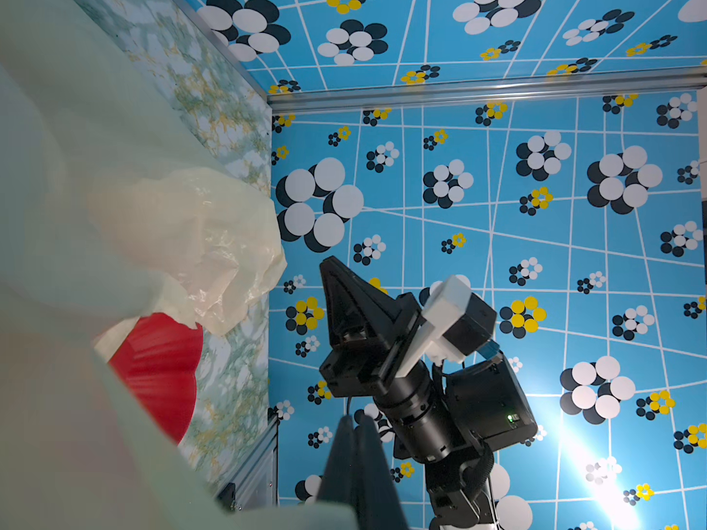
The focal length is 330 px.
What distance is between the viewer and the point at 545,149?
0.712 metres

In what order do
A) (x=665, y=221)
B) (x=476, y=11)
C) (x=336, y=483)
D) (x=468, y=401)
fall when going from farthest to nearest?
(x=665, y=221) > (x=476, y=11) > (x=468, y=401) > (x=336, y=483)

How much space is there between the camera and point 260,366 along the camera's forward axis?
73.0 centimetres

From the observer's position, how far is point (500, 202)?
0.732 m

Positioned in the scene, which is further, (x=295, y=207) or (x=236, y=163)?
(x=295, y=207)

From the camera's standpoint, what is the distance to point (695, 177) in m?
0.665

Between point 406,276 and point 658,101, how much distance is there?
63.6 cm

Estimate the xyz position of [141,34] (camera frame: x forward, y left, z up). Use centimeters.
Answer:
(37.1, 25.1, 25.6)

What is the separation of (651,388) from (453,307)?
75.7 cm

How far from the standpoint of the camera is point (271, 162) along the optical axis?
807 mm

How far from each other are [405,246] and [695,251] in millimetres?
591

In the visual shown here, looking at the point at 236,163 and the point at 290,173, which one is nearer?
the point at 236,163

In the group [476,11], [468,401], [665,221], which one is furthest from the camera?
[665,221]

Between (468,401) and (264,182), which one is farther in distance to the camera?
(264,182)

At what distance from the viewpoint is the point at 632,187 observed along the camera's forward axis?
2.255 ft

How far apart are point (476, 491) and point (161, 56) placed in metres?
0.577

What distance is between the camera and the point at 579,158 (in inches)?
27.64

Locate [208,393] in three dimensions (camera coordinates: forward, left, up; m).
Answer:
(0.537, 0.232, -0.192)

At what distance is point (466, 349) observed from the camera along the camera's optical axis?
240 mm

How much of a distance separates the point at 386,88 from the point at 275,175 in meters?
0.328

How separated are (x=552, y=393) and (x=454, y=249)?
1.192 ft

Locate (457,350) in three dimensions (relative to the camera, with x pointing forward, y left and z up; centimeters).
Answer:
(24.3, -7.7, -5.8)

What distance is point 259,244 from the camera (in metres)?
0.251
